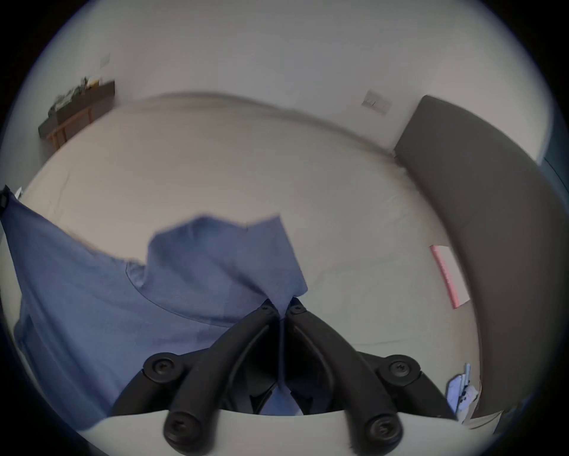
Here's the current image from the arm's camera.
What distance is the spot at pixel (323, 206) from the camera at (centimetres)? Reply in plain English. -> From where the picture was taken, the spot at pixel (323, 206) is about 35.2 cm away.
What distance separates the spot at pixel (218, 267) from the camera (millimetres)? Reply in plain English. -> Along the camera's viewing axis, the spot at pixel (218, 267) is 204 mm out.
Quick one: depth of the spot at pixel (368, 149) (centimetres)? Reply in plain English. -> The spot at pixel (368, 149) is at a depth of 76.3 cm.
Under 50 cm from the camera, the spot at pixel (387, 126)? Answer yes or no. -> No
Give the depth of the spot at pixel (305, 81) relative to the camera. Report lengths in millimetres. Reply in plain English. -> The camera is separated from the spot at pixel (305, 81) by 715 mm.
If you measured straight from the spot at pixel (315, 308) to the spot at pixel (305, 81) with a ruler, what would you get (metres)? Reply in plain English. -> The real-world distance between the spot at pixel (315, 308) and the spot at pixel (305, 81) is approximately 1.074 m.
